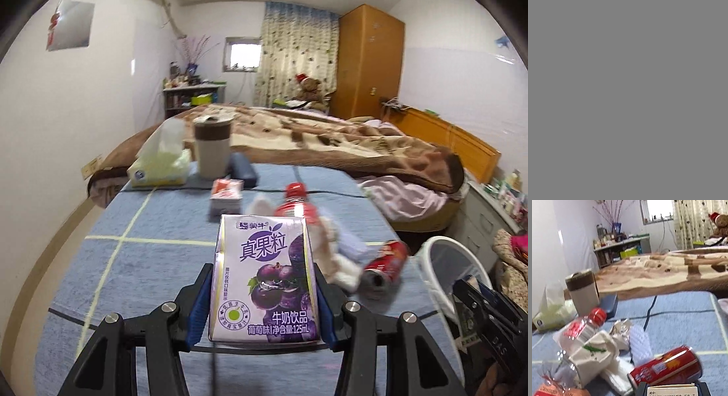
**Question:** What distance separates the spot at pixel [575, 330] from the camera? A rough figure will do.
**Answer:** 270 mm

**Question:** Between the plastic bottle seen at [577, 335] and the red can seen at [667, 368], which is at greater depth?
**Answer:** The plastic bottle

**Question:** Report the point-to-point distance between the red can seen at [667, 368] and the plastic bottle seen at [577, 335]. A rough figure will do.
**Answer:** 137 mm

